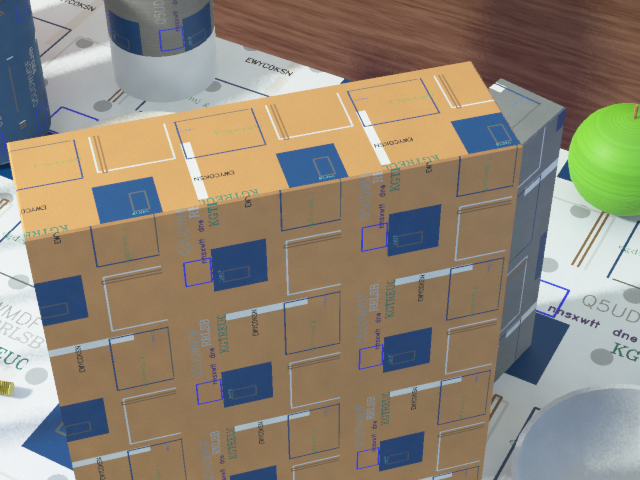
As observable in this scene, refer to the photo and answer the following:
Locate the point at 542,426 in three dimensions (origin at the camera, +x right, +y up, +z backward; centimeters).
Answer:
(11.9, -10.0, -73.3)

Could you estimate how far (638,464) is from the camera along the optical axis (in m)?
0.742

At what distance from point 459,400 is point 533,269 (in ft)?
0.597

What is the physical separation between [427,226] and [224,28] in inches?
34.11

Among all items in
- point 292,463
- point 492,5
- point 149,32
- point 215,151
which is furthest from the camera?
point 492,5

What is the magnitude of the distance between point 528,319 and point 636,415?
8.3cm

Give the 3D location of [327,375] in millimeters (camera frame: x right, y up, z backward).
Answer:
(3, -55, -555)

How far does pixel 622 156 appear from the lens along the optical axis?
0.845 metres

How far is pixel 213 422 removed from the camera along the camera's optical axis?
1.822 feet

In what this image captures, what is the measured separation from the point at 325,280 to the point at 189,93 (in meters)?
0.489

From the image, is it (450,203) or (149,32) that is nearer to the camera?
(450,203)

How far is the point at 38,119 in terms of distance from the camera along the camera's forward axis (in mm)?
928

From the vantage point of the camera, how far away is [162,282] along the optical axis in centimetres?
49.4

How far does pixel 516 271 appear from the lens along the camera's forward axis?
736 mm

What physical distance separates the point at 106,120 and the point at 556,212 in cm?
31.1

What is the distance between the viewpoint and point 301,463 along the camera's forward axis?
1.936ft

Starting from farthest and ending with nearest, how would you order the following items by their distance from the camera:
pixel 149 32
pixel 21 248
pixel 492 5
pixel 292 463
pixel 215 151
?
pixel 492 5, pixel 149 32, pixel 21 248, pixel 292 463, pixel 215 151

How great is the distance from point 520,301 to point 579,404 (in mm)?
65

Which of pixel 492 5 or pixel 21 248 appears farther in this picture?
pixel 492 5

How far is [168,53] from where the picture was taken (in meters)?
0.952

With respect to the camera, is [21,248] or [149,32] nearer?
[21,248]

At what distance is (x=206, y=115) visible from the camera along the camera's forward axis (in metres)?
0.511

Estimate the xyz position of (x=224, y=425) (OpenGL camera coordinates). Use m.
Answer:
(-0.039, -0.076, -0.559)
